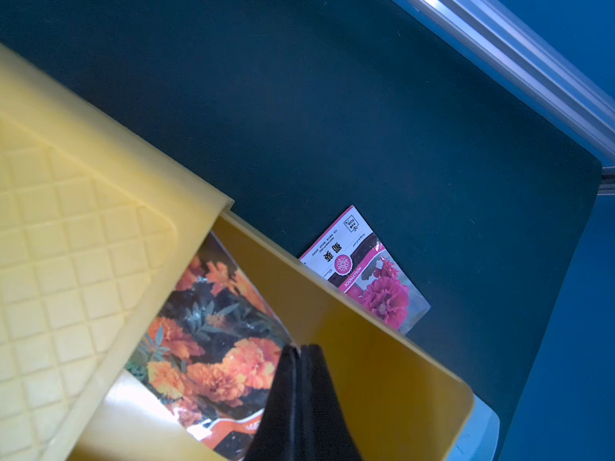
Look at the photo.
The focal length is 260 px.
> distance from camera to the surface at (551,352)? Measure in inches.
16.9
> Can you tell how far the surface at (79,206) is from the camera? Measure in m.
0.080
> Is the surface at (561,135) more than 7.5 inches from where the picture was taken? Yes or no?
yes
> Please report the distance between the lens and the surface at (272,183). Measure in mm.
306
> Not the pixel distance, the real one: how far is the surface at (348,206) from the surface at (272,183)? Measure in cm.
10.0
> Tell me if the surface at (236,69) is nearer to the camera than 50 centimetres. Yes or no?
yes
